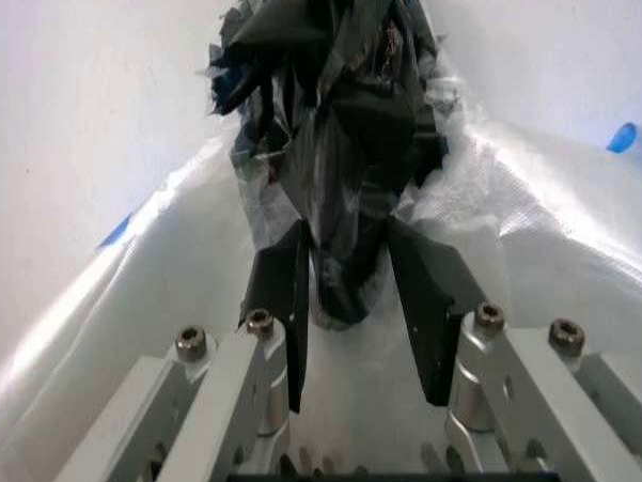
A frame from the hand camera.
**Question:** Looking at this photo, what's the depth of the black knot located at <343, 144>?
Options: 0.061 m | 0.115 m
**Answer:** 0.115 m

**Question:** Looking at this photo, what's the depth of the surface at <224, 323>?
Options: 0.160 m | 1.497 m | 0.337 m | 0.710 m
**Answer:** 0.160 m

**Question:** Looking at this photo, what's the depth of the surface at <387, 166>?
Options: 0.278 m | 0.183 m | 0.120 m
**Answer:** 0.120 m

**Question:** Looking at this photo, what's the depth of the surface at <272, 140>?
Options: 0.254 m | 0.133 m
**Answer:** 0.133 m

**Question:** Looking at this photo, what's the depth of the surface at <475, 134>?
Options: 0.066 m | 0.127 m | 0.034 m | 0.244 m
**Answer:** 0.127 m

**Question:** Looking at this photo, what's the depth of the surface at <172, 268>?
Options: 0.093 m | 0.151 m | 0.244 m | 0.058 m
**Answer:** 0.151 m

